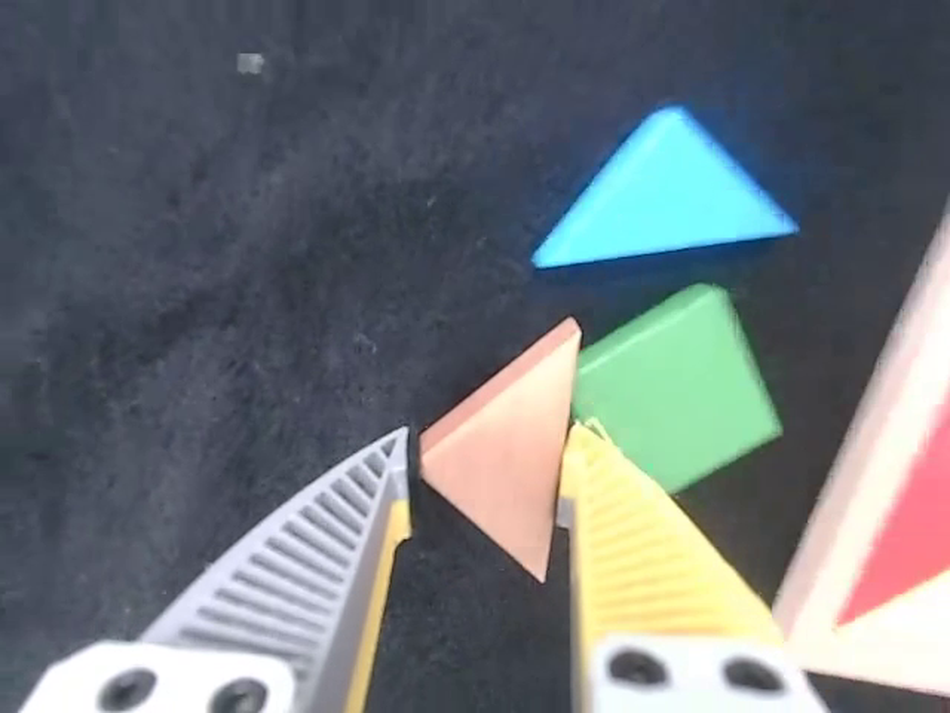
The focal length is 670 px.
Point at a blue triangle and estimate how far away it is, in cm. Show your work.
Position in the image: (668, 195)
Opposite edges: (647, 118), (666, 252)
Span in the image = √((666 - 647)² + (252 - 118)²) = 135 px
True span ≈ 2.5 cm
Distance = focal length × true span / span in the image = 670 × 2.5 / 135 = 12.4 cm
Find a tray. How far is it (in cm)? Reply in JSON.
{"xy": [878, 490], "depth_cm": 15.1}
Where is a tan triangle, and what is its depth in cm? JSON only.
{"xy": [502, 468], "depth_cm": 12.1}
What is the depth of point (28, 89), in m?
0.12
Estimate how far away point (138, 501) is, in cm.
14.0
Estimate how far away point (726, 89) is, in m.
0.13
